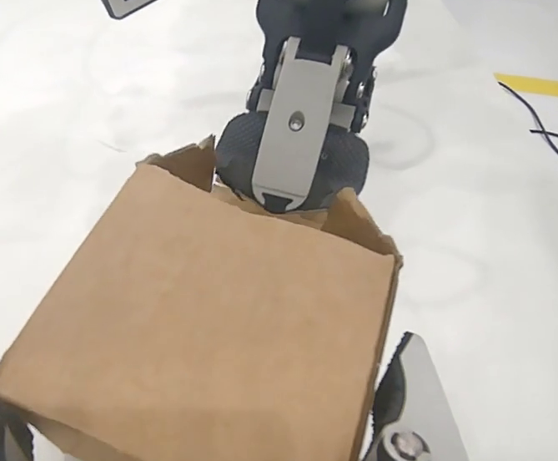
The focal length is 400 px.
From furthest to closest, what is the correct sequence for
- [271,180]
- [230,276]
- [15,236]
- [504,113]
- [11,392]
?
[504,113]
[15,236]
[271,180]
[230,276]
[11,392]

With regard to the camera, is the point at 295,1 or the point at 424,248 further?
the point at 424,248

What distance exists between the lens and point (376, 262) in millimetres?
122

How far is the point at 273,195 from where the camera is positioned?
0.146 m

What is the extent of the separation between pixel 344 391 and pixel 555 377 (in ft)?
0.547

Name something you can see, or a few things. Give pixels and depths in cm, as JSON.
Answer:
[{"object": "carton", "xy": [203, 337], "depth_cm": 9.4}]

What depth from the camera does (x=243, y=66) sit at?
12.80 inches

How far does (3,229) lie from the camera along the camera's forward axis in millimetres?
189

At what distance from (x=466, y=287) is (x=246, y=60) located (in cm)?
22.4

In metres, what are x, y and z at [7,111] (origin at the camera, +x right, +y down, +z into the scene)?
(-0.172, -0.080, 0.245)

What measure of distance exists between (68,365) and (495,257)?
0.788ft

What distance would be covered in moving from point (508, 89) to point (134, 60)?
64.01 inches

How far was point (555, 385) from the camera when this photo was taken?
0.668ft

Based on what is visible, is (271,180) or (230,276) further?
(271,180)

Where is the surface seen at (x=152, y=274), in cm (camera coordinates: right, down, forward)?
(-3.3, 1.1, 10.3)

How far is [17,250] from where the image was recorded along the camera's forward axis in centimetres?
18.2

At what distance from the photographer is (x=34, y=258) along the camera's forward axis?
0.596 ft

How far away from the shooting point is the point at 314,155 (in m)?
0.143
